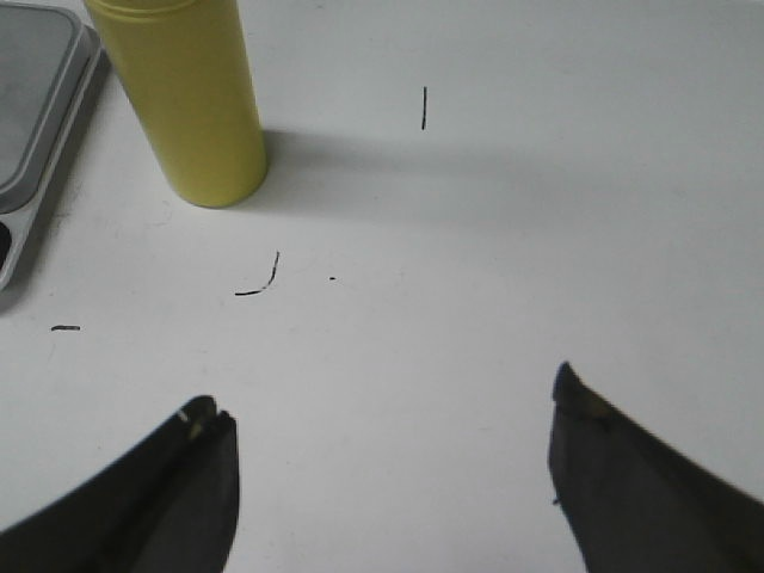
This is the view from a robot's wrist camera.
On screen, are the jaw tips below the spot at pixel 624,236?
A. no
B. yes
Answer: B
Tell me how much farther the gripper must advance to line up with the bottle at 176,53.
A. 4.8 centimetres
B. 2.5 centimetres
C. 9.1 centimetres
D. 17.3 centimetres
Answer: D
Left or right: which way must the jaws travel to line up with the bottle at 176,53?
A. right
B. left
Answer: B
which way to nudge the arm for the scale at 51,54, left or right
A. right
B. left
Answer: B
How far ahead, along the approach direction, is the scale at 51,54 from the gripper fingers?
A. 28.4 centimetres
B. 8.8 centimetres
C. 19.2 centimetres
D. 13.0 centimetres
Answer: A
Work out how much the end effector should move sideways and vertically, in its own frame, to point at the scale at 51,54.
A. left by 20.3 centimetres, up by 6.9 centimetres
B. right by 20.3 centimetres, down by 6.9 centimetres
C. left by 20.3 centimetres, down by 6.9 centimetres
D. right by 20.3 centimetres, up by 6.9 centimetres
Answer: A
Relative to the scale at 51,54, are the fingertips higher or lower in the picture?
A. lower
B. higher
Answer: A
